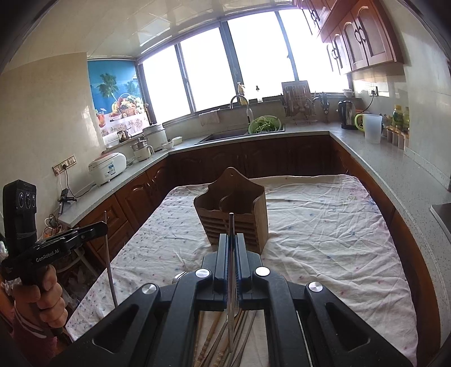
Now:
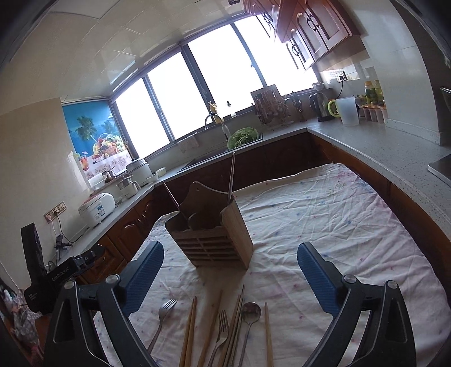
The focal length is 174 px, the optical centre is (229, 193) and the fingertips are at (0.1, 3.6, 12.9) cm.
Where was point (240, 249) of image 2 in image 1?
[259, 236]
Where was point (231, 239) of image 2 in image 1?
[256, 226]
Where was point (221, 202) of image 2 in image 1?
[251, 191]
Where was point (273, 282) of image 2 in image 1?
[282, 270]
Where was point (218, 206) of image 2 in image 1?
[248, 194]
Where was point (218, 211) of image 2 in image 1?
[251, 200]
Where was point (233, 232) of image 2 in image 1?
[259, 220]
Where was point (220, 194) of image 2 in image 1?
[253, 183]
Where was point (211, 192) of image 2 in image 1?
[244, 180]
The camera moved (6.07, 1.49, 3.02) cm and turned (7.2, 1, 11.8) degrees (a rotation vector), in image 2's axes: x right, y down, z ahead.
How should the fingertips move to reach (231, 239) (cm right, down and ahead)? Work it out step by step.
Match in image 1: (256, 226)
Lens distortion: small
With the camera's turn undone = (256, 226) rotated by (-7.2, -1, -11.8) degrees = (262, 243)
Shift in x = 262 - 231 = 31 px
Pixels from centre = 262 - 229 = 33 px
Depth = (focal length * move right - pixels from centre * move ahead) / shift = (174 * 6.07 - 33 * 3.02) / 31 = (1056.18 - 99.66) / 31 = 956.52 / 31 = 30.9 cm
Right of the camera = (x - centre x) * depth / focal length = (231 - 229) * 30.9 / 174 = 0.4 cm
Down from the camera = (y - centre y) * depth / focal length = (239 - 193) * 30.9 / 174 = 8.2 cm
Offset = (right, down, depth) - fingertips = (0.4, 8.2, 30.9) - (0.1, 3.6, 12.9) = (0.3, 4.6, 18.0) cm
Would the fingertips close on that exact spot? no
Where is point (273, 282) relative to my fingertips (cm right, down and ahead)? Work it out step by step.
Match in image 1: (282, 270)
Lens distortion: too large to triangulate
Depth ~ 27.4 cm
Right of the camera ~ 7.9 cm
Down from the camera ~ 15.8 cm
Offset = (right, down, depth) - fingertips = (7.9, 15.8, 27.4) - (0.1, 3.6, 12.9) = (7.8, 12.2, 14.5) cm
Would the fingertips close on that exact spot? no
